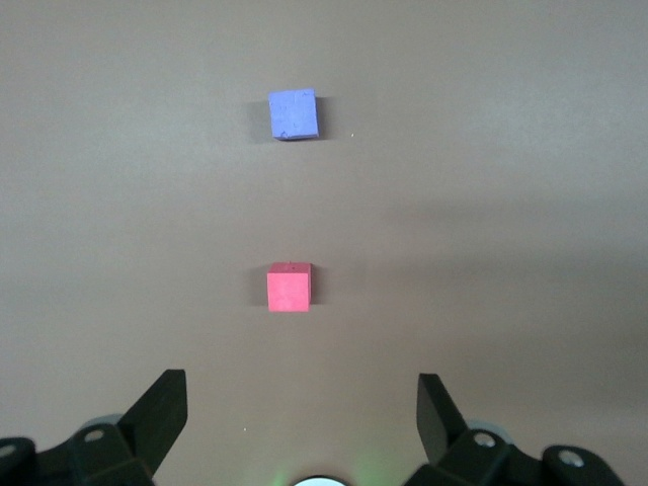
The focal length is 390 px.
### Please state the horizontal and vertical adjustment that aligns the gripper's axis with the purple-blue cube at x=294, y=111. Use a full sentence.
To line the gripper up with the purple-blue cube at x=294, y=111 in its own frame, it should move 0.034 meters left and 0.210 meters up.

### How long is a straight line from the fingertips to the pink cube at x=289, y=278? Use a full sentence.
The gap between the jaw tips and the pink cube at x=289, y=278 is about 0.411 meters.

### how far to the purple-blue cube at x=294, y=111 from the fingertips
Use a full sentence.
The straight-line distance between the gripper tips and the purple-blue cube at x=294, y=111 is 0.434 meters.

